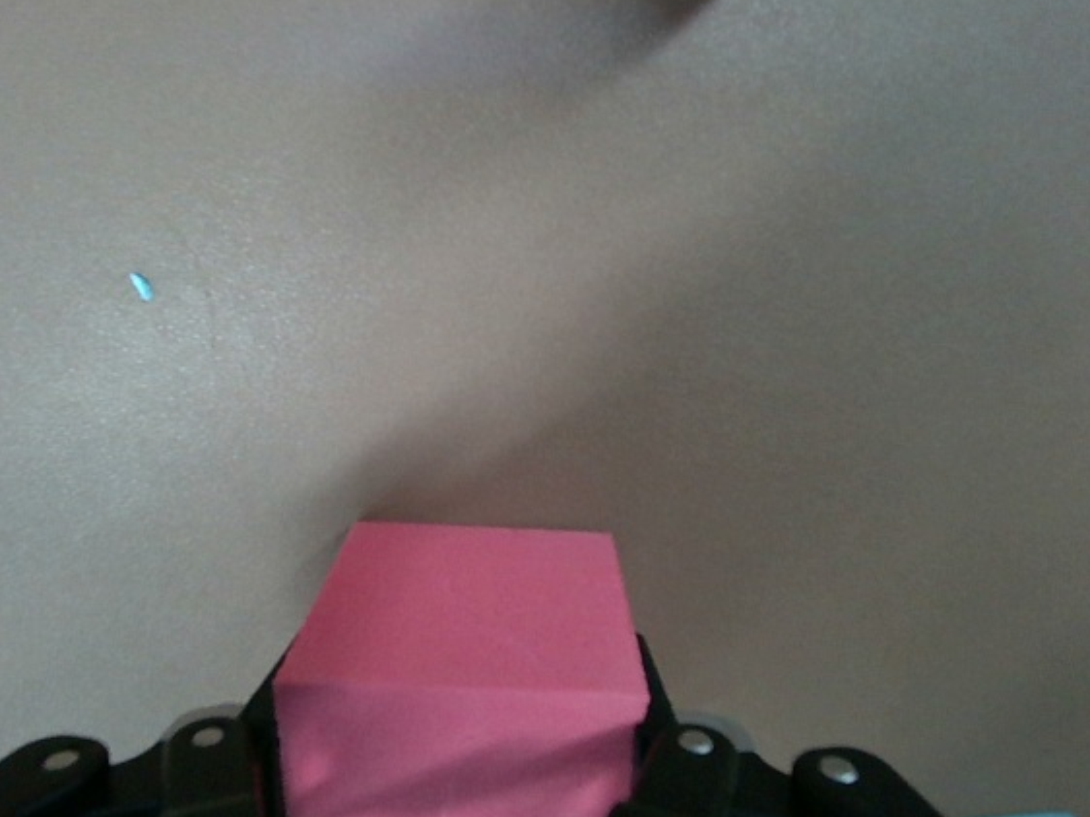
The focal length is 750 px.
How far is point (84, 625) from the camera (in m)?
0.175
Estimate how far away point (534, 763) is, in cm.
12.2
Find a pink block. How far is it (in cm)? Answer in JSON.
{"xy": [462, 697], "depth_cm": 11.9}
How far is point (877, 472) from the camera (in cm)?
17.5
